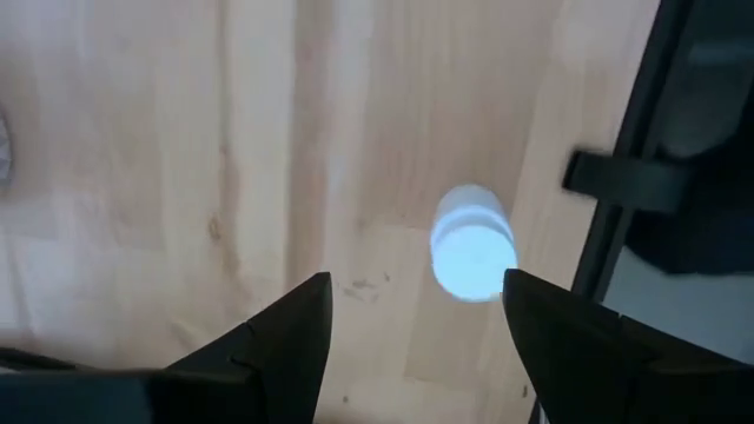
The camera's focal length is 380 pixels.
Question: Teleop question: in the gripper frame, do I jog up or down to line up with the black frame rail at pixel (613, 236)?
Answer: The gripper should go down.

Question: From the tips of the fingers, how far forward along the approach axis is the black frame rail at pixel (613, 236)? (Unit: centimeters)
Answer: 10.7 cm along the approach axis.

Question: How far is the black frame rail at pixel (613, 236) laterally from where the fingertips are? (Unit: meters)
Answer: About 0.125 m to the right, I think.

